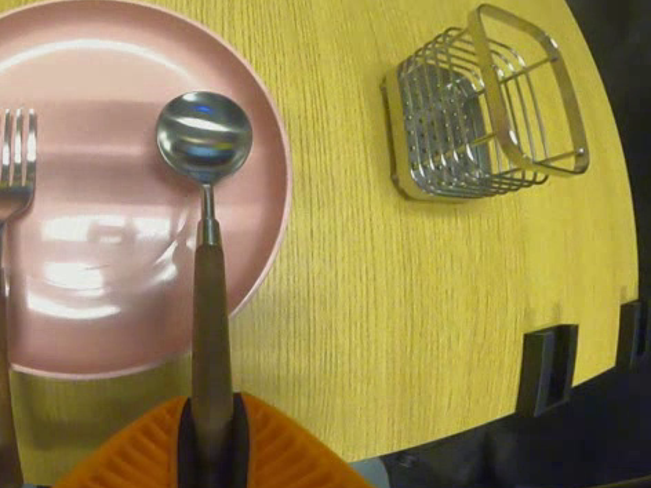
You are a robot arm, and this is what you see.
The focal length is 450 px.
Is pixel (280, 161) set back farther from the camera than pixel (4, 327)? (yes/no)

yes

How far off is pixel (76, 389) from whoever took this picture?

About 0.180 m from the camera.

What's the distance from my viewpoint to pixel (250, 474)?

It's about 0.095 m away.

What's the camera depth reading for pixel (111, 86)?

About 0.194 m from the camera.

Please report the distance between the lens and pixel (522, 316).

Estimated at 0.318 m.

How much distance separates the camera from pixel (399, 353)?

I'd say 0.266 m.

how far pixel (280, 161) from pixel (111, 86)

I get 0.099 m.

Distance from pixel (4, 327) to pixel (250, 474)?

It comes to 0.121 m.

